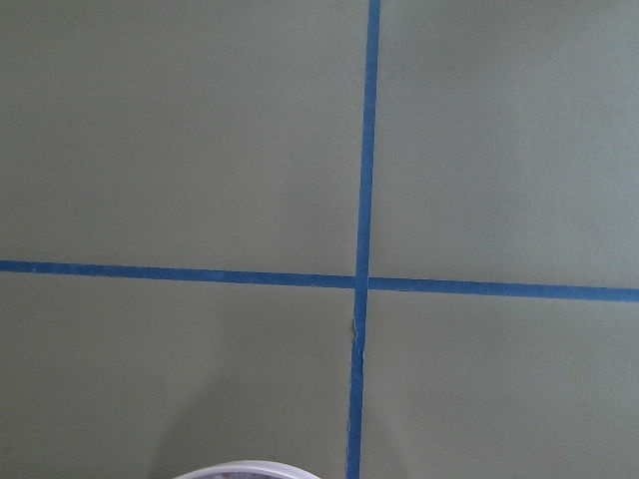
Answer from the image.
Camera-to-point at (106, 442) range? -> The scene depth at the point at (106, 442) is 37.5 cm.
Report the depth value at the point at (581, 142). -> Looking through the camera, the point at (581, 142) is about 37.0 cm away.
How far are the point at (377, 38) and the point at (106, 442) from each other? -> distance from the point at (377, 38) to the point at (106, 442) is roughly 41.0 cm
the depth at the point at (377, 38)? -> The point at (377, 38) is at a depth of 40.5 cm.
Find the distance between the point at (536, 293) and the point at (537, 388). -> The distance separating the point at (536, 293) and the point at (537, 388) is roughly 7.1 cm.
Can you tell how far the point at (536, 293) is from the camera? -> The estimated depth of the point at (536, 293) from the camera is 35.6 cm.
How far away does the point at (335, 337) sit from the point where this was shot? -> The scene depth at the point at (335, 337) is 36.7 cm.
